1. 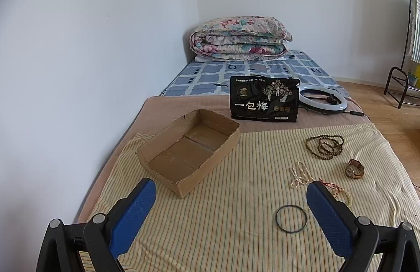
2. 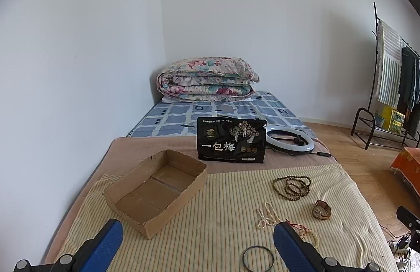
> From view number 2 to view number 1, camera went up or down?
down
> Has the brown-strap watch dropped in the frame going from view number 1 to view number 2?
yes
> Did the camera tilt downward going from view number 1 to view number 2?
no
